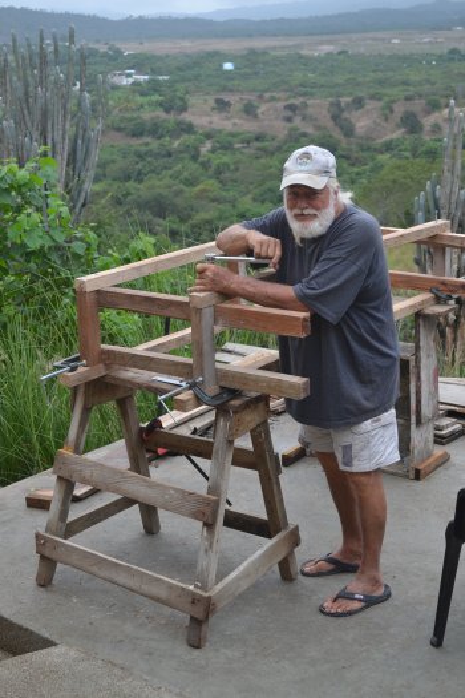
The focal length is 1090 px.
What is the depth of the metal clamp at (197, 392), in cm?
398.8
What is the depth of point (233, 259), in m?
4.020
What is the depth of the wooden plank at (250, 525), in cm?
452.7
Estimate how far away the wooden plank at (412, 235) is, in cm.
540.6
